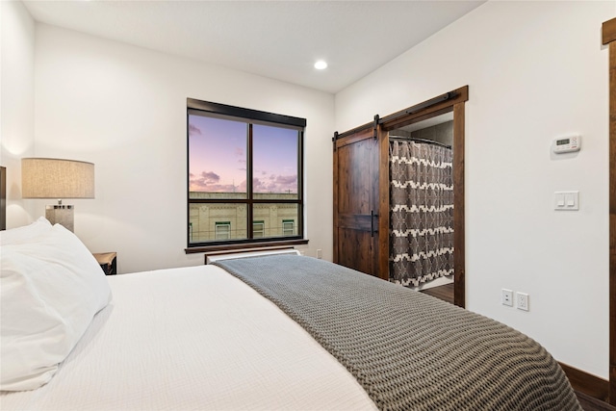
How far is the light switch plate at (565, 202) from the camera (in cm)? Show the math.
Edges: (554, 200), (578, 200)
Actual size ≈ 15.4 cm
Size in the image = 578 - 554 = 24 px
Focal length ≈ 280 px
Depth = focal length · actual size / size in the image = 280 · 15.4 / 24 = 179.7 cm
